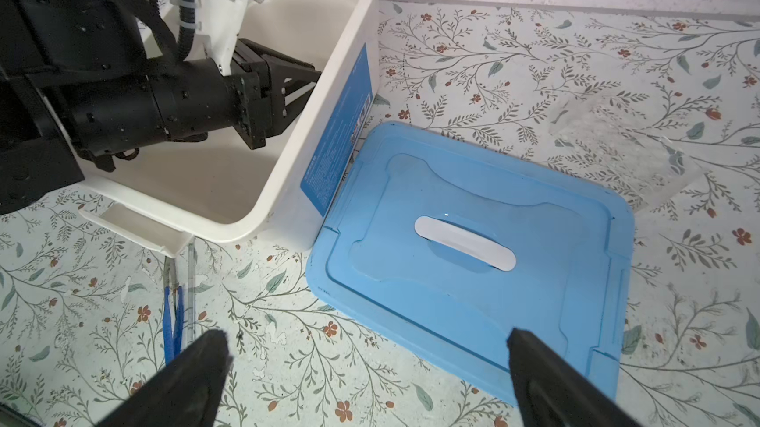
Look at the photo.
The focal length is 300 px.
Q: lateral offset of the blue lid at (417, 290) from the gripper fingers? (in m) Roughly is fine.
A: 0.06 meters to the right
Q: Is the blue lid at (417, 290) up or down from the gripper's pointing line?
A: down
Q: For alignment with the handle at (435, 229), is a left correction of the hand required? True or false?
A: false
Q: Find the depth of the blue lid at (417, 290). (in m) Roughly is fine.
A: 0.33 meters
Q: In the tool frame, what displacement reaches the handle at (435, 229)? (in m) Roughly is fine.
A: 0.08 meters to the right, then 0.12 meters down, then 0.23 meters forward
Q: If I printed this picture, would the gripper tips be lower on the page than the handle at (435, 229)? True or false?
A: true
